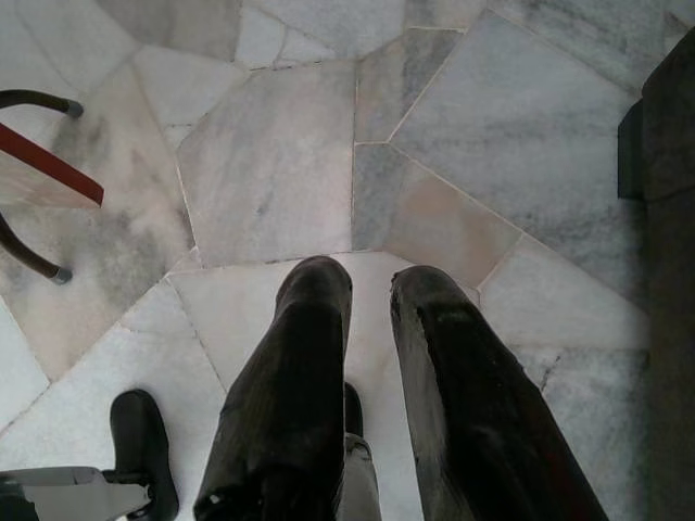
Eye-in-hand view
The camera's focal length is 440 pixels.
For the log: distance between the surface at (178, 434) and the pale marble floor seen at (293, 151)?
My estimate is 45.9 centimetres.
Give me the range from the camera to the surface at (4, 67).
Somewhere near 72.3 centimetres.
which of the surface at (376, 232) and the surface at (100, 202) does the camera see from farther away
The surface at (376, 232), it's more distant.
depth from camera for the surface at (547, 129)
Around 67.9 centimetres.
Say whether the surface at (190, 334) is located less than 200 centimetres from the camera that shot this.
yes
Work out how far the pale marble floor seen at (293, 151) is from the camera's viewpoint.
That's 68.4 centimetres.
